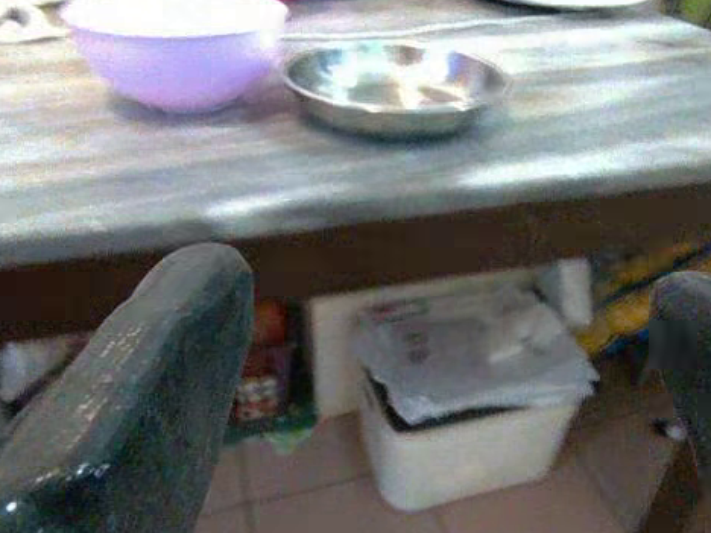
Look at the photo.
Q: Work out how far the spot at (315,398) is from the camera's viewpoint. Answer in cm. Answer in a sentence.
A: The spot at (315,398) sits about 108 cm away.
Q: Depth check: is the spot at (322,40) in front of the spot at (117,75) from the camera's point of view?
A: Nope.
Q: What distance separates the spot at (637,293) from the camera in cm? Tell me briefly.
A: Approximately 90 cm.
Q: What distance is the spot at (365,418) from the camera at in cm? Tell me briefly.
A: Roughly 99 cm.
Q: Between the spot at (322,40) and the spot at (117,75), how far is it in cm? Tell me briefly.
A: 26 cm or so.
Q: I'd like to know the distance between the spot at (529,151) and the spot at (315,398). Answer in cm. Tell me briefly.
A: Roughly 77 cm.
